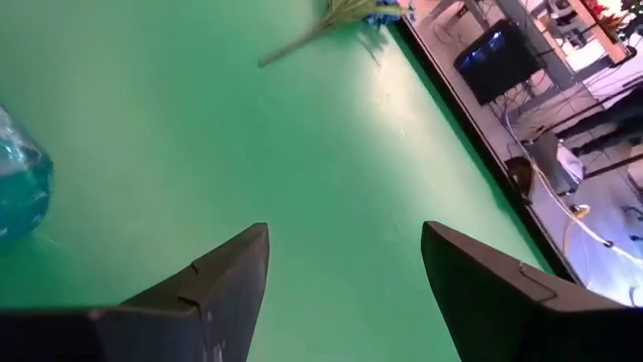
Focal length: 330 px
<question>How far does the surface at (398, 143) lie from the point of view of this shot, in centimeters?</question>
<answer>39.2</answer>
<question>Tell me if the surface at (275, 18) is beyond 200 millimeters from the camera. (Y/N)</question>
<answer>Y</answer>
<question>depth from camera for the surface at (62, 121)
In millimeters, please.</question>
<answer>206</answer>
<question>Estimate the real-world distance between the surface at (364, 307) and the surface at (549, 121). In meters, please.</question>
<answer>3.835</answer>
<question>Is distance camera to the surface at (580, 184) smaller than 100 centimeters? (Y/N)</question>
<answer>N</answer>
